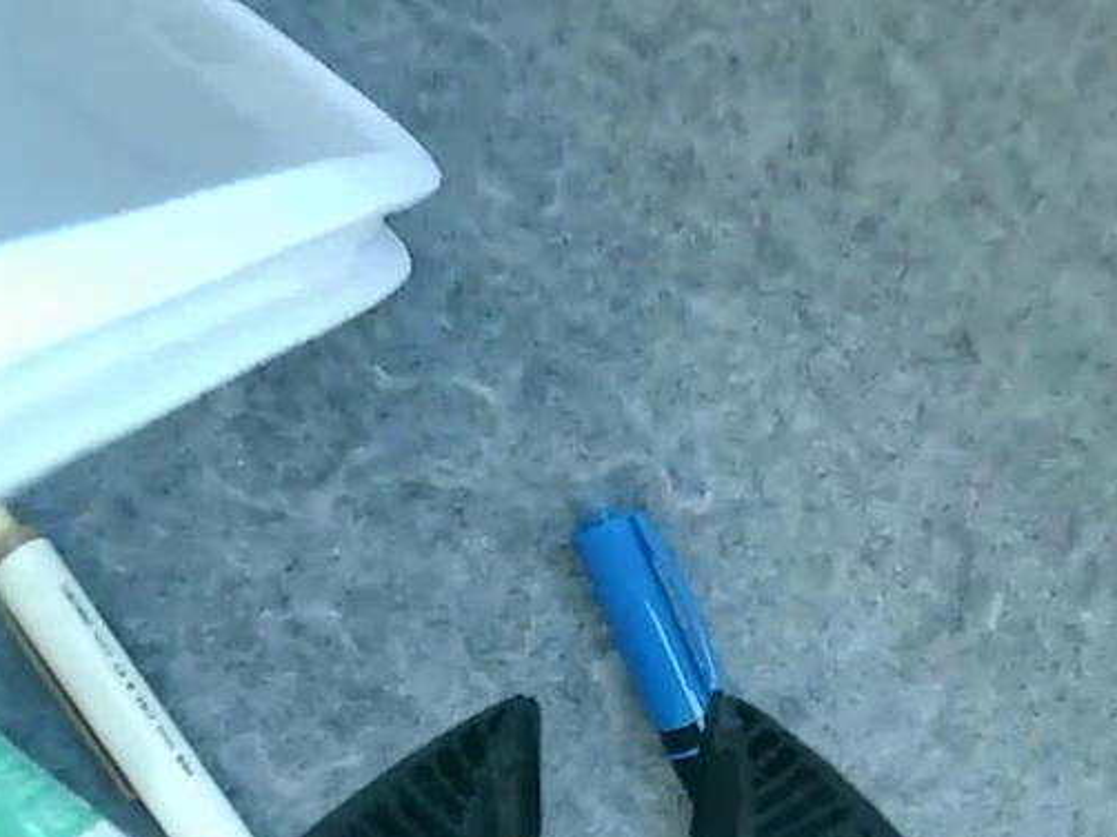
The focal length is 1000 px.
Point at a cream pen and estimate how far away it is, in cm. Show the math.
Pixel: (74, 649)
Edge pixels: (77, 722), (143, 677)
Span in pixels = √((143 - 77)² + (722 - 677)²) = 80 px
Real span ≈ 1.3 cm
Depth = focal length × real span / span in pixels = 1000 × 1.3 / 80 = 16.2 cm
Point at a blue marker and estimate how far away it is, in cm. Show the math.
Pixel: (642, 589)
Edge pixels: (626, 662), (705, 625)
Span in pixels = √((705 - 626)² + (662 - 625)²) = 87 px
Real span ≈ 1.6 cm
Depth = focal length × real span / span in pixels = 1000 × 1.6 / 87 = 18.4 cm
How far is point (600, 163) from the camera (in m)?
0.187
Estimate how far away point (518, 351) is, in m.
0.184
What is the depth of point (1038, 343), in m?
0.199
